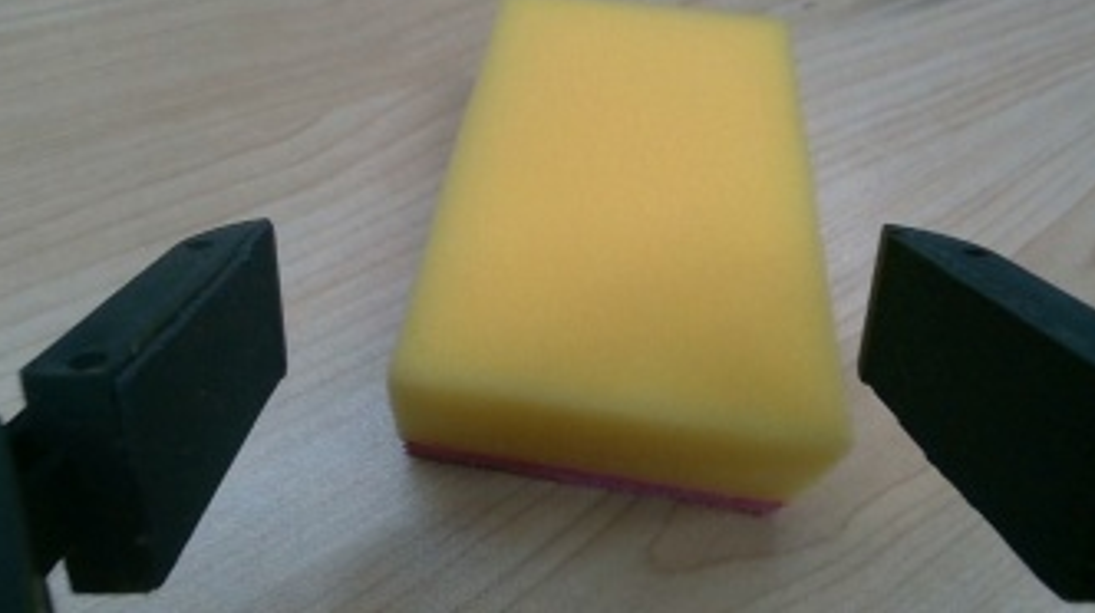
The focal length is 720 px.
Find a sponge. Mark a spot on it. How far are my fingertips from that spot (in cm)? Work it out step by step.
Where the fingertips would meet: pixel (566, 265), depth ≈ 11.4 cm
Sponge: pixel (618, 357), depth ≈ 11.1 cm
Ahead = object depth - fingertip depth = 11.1 - 11.4 = -0.3 cm
Right of the fingertips ≈ 0.8 cm
Down from the fingertips ≈ 1.4 cm
Straight-line distance = sqrt(ahead^2 + right^2 + down^2) = sqrt((-0.3)^2 + 0.8^2 + 1.4^2) = 1.6 cm
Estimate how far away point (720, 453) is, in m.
0.11
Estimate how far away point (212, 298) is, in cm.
7.9
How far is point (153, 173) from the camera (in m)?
0.17
